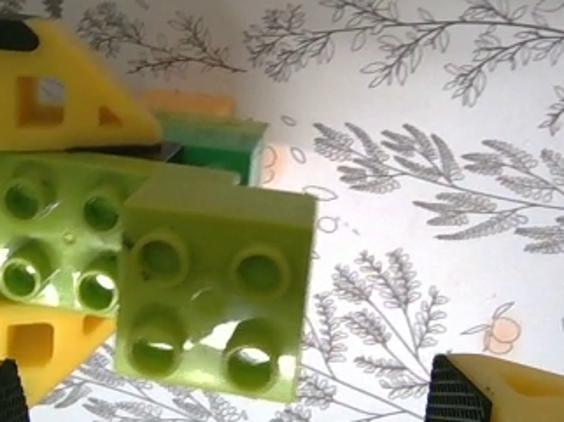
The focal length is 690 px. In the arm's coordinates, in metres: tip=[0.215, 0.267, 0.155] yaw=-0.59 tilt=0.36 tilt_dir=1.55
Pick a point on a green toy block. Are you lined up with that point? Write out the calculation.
Green toy block: at (181, 268)
Spot straight below the gripper: (246, 336)
Error right in the image ≈ -0.010 m
Error up in the image ≈ 0.011 m
Image right, in the arm's axes = (cos(yaw), sin(yaw)) = (cos(-0.59), sin(-0.59)) = (0.831, -0.556)
Image up, in the arm's axes = (-sin(yaw), cos(yaw)) = (0.556, 0.831)
Move = error right × image right + error up × image up = -0.010 × (0.831, -0.556) + 0.011 × (0.556, 0.831) = (-0.002, 0.015) m
Target = tip + move = (0.215, 0.267) + (-0.002, 0.015) = (0.213, 0.282) m
Distance to move = √((-0.002)² + 0.015²) = 0.015 m
Lined up (within 0.02 m)? 0.015 < 0.02, so yes
